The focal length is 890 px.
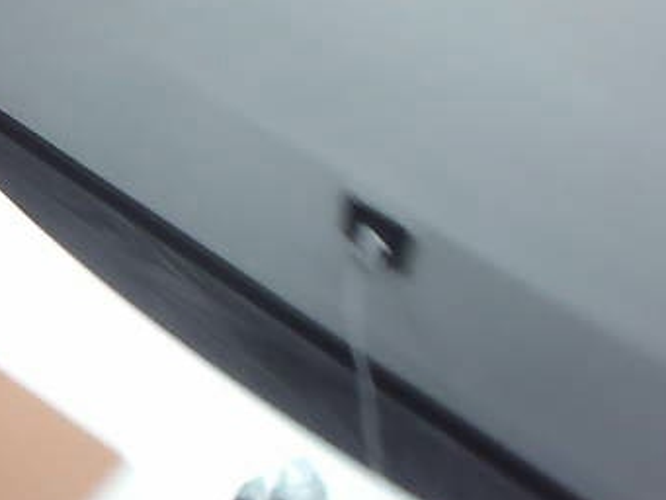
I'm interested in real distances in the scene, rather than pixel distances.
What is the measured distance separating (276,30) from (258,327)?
2.023ft

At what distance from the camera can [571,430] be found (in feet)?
3.593

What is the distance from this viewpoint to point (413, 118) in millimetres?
842

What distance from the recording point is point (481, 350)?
3.570 ft

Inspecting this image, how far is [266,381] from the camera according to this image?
134.1 centimetres

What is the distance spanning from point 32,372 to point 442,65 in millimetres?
419

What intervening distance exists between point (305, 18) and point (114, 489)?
0.481 m

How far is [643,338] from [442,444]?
1.591 ft

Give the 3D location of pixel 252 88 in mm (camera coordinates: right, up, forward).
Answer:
(-89, 180, 979)

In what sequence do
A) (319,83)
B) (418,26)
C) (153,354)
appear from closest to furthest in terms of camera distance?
(153,354)
(418,26)
(319,83)

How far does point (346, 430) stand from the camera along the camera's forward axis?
1.303 meters

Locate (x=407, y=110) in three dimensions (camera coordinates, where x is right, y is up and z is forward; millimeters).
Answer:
(71, 134, 841)

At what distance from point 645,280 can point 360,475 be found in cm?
39.0

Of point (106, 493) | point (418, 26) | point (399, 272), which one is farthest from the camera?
point (399, 272)

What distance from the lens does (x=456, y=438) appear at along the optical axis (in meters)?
1.288

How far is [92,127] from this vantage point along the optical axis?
1.344 metres

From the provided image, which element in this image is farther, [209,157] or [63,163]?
[63,163]

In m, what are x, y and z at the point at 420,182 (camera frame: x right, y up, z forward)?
(0.091, 0.070, 0.914)

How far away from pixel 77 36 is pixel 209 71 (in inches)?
9.93

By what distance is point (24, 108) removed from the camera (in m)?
1.461

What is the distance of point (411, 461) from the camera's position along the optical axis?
128.3cm

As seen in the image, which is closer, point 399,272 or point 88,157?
point 399,272

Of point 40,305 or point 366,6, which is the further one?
point 366,6
